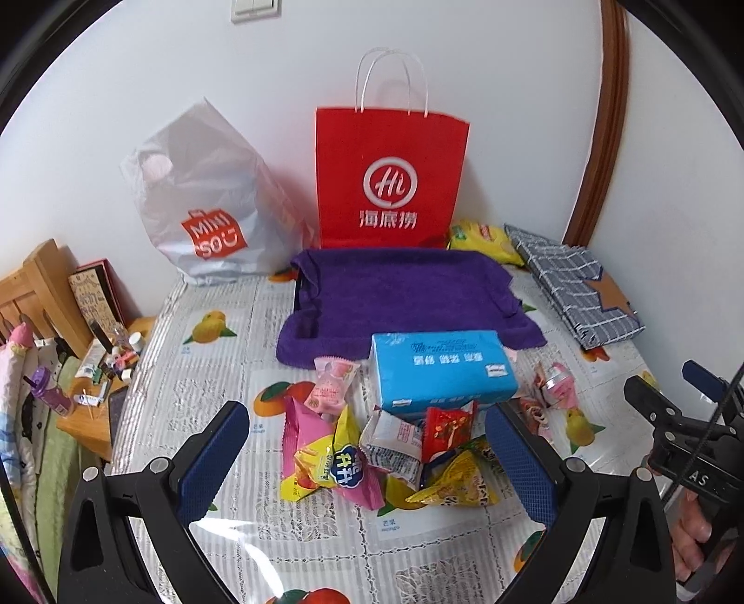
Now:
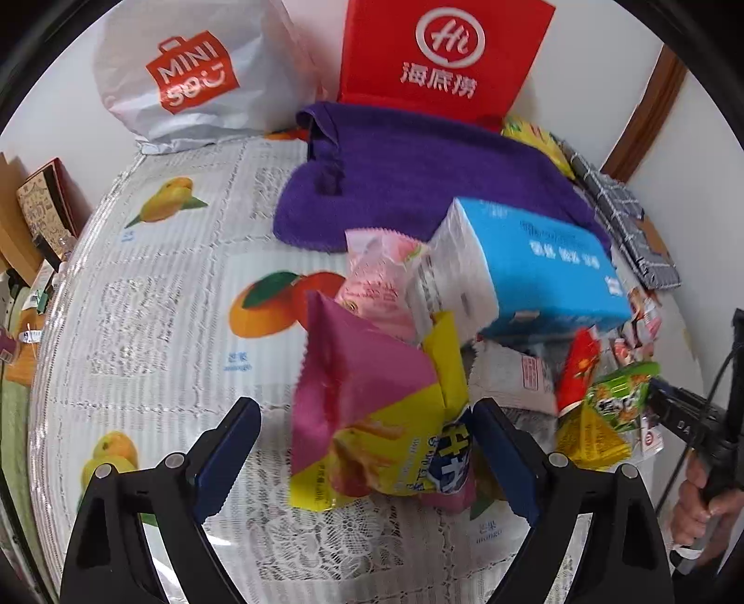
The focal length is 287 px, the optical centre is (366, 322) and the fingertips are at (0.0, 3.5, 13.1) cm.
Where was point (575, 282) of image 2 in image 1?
[450, 376]
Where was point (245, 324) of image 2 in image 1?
[262, 409]
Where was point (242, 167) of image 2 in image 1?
[256, 306]
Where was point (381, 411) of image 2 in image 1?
[309, 444]
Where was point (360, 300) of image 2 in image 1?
[319, 398]
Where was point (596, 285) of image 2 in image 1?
[475, 374]
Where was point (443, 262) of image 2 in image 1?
[371, 372]
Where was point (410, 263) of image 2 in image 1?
[347, 376]
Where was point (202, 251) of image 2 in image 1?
[236, 366]
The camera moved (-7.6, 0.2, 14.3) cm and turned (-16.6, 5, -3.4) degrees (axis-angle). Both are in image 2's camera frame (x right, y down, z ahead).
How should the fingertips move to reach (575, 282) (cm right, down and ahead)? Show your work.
Match in image 1: (450, 376)
Lens distortion: too large to triangulate
Depth by eye ≈ 14.5 cm
Right of the camera ≈ 13.3 cm
Down from the camera ≈ -2.6 cm
Offset = (right, down, depth) − fingertips = (13.3, -2.6, 14.5) − (0.0, 3.5, 13.1) = (13.3, -6.1, 1.4) cm
Between the fingers? no
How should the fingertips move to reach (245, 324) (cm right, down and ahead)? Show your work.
Match in image 1: (262, 409)
Lens distortion: too large to triangulate
Depth by eye ≈ 16.1 cm
Right of the camera ≈ -7.2 cm
Down from the camera ≈ 0.1 cm
Offset = (right, down, depth) − fingertips = (-7.2, 0.1, 16.1) − (0.0, 3.5, 13.1) = (-7.2, -3.4, 3.0) cm
Between the fingers? no
